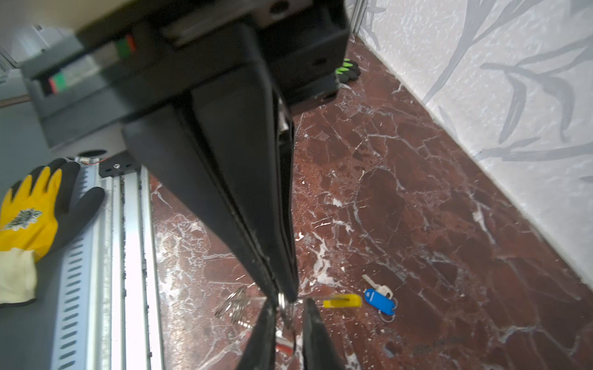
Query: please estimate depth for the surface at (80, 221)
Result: 33cm
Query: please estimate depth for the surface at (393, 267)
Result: 38cm
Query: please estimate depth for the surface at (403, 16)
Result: 64cm
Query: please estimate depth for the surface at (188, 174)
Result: 6cm
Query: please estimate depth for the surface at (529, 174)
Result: 48cm
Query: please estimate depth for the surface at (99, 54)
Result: 6cm
